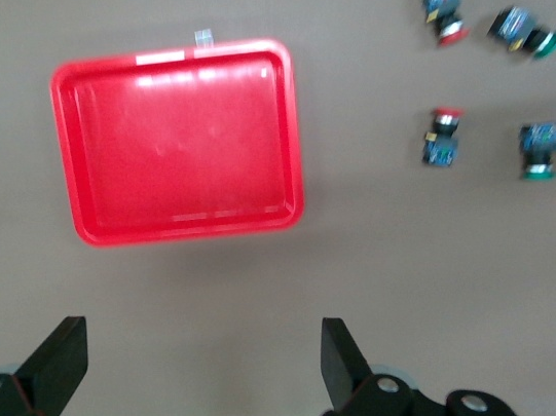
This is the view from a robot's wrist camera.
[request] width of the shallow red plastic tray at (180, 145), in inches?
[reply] approx. 13.0 in
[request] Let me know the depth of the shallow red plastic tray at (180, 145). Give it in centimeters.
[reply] approx. 57.8 cm
